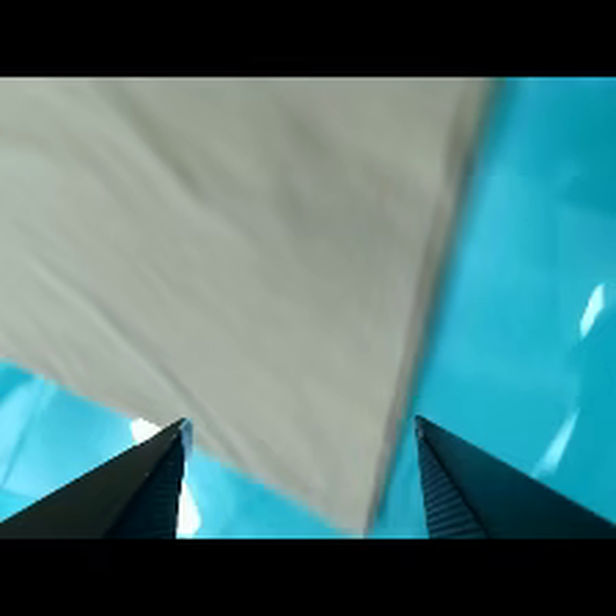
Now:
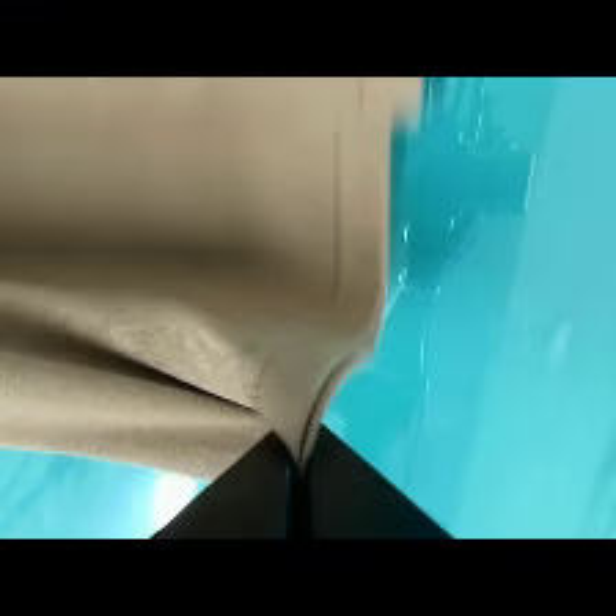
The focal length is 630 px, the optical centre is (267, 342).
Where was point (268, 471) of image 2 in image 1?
on the gripper
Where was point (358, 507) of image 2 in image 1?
on the gripper
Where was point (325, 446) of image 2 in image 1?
on the gripper
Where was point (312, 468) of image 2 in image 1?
on the gripper
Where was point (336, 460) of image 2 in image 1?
on the gripper
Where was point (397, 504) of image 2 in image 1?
on the gripper
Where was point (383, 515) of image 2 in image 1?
on the gripper
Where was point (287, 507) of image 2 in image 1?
on the gripper
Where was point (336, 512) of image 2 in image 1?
on the gripper
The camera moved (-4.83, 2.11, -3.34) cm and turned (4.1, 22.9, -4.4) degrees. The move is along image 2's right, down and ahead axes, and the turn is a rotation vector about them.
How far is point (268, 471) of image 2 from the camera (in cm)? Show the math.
Same point in image 1: it moves with the camera, so can't triangulate
Estimated depth ≈ 13.0 cm
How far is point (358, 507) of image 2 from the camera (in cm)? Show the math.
Same point in image 1: it moves with the camera, so can't triangulate
Estimated depth ≈ 11.6 cm
